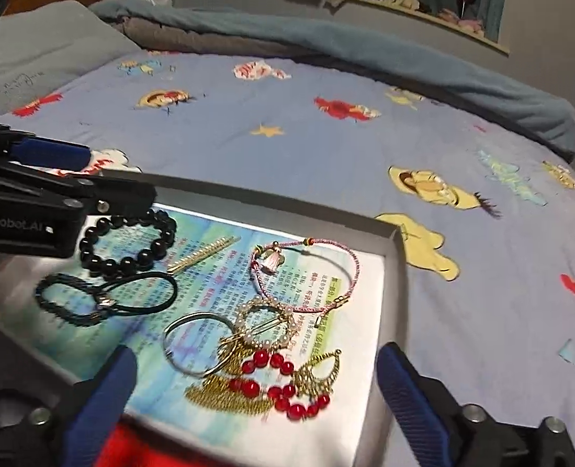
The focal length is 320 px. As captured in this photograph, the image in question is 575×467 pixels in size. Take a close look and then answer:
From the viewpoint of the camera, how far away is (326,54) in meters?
0.884

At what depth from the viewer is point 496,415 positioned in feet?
0.521

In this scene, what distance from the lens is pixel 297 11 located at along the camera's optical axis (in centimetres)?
173.9

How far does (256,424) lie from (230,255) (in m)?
0.134

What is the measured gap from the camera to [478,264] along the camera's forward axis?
279mm

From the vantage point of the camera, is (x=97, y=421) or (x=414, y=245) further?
(x=414, y=245)

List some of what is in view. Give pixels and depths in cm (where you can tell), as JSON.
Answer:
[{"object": "black bead bracelet", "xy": [130, 246]}, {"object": "pearl hair clip", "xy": [204, 253], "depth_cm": 24.7}, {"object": "grey tray", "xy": [394, 286], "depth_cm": 21.4}, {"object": "pink cord bracelet", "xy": [304, 276]}, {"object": "metal ring", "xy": [194, 341]}, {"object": "pearl ring clip", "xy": [266, 322]}]

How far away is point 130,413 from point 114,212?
94mm

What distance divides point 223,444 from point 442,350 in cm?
15.9

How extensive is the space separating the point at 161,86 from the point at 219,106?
0.203 meters

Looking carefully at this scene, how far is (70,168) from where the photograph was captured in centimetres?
17.9

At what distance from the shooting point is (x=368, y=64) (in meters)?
0.865

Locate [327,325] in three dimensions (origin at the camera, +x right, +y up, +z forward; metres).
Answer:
(0.028, -0.061, 0.207)

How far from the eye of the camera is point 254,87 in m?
0.640

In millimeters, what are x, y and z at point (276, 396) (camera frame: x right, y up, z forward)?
(-5, -90, 164)

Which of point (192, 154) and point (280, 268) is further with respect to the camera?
point (192, 154)

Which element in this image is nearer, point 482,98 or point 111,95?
point 111,95

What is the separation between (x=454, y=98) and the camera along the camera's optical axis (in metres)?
0.816
